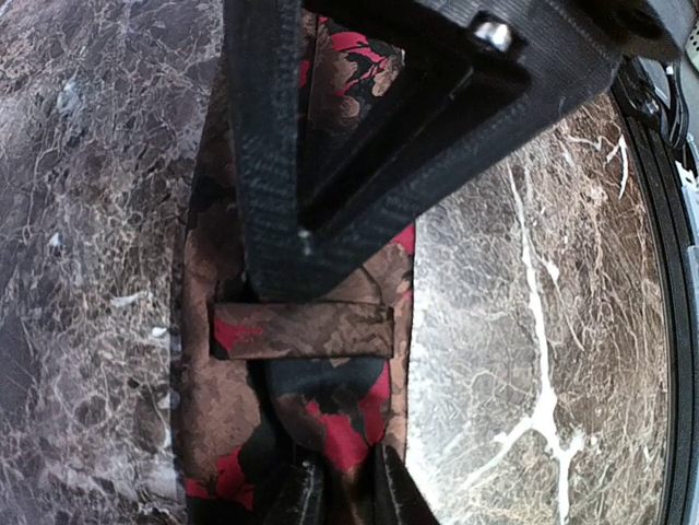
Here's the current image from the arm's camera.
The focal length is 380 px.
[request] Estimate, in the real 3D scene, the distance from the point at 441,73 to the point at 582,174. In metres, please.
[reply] Roughly 0.140 m.
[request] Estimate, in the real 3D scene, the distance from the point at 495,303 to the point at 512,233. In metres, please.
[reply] Roughly 0.030 m.
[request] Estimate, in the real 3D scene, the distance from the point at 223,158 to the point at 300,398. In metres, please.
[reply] Roughly 0.070 m.
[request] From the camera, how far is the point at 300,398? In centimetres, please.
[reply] The camera is 8.6 cm from the point at 300,398.
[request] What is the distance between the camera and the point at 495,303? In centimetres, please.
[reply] It's roughly 12.6 cm from the lens.
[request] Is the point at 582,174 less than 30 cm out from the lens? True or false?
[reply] True.
